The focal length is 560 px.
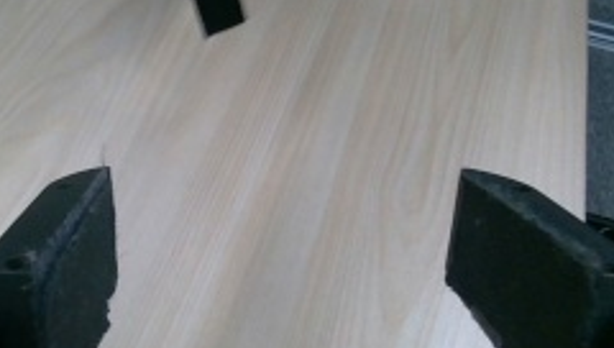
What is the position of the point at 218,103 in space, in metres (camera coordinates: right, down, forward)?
(-0.043, -0.034, 0.267)

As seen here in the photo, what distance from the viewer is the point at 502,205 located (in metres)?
0.093

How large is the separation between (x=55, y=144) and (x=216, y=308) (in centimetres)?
10.8

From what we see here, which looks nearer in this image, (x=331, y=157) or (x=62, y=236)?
(x=62, y=236)

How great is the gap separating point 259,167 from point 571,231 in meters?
0.176

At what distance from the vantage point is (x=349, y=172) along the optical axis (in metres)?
0.254

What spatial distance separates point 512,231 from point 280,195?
0.158m

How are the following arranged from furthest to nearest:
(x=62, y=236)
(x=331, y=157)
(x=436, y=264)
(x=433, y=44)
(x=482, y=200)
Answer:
(x=433, y=44), (x=331, y=157), (x=436, y=264), (x=482, y=200), (x=62, y=236)

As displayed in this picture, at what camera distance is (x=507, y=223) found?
92 mm

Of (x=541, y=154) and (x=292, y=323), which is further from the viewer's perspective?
(x=541, y=154)

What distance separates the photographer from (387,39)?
1.001 feet

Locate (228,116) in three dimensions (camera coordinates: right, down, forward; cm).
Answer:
(-3.8, -2.7, 26.3)

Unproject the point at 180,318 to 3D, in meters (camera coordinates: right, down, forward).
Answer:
(-0.048, 0.055, 0.207)

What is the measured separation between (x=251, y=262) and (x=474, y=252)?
13.4 cm

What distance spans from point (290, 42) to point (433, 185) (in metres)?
0.106

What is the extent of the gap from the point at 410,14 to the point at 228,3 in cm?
15.8

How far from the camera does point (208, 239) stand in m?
0.227

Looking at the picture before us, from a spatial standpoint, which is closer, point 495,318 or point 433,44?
point 495,318

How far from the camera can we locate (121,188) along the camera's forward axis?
234 mm

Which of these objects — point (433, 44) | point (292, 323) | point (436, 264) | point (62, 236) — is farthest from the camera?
point (433, 44)

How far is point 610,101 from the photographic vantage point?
1.290m

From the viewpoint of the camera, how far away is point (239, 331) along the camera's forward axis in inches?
8.18

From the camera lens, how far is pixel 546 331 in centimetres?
8.3
